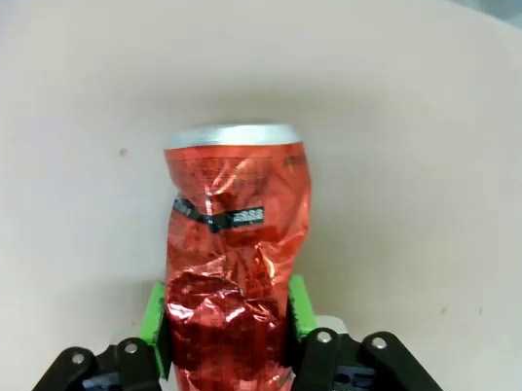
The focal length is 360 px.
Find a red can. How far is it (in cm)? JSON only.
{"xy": [239, 225], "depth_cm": 11.5}
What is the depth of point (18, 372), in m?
0.177
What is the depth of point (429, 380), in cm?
8.0
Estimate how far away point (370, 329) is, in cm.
16.9
